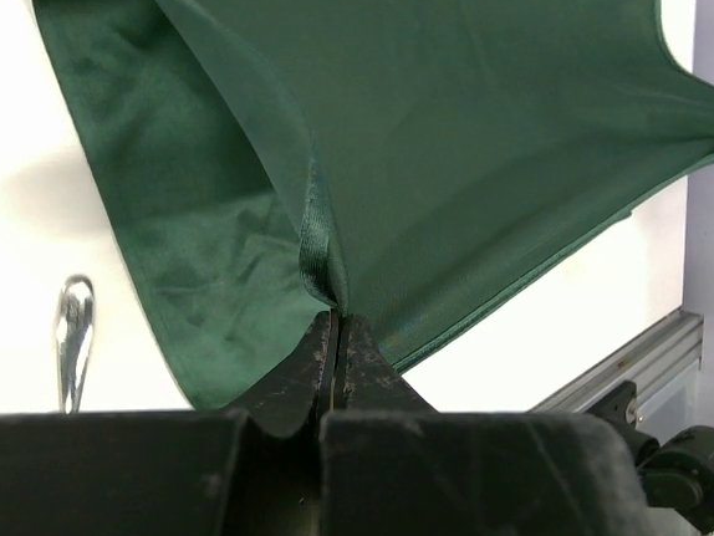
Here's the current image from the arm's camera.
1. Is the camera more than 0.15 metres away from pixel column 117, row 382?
yes
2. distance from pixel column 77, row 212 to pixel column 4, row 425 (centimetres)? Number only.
22.4
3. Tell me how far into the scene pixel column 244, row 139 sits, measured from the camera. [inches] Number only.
10.4
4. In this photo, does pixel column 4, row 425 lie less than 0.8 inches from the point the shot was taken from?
no
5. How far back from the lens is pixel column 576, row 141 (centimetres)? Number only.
38.1
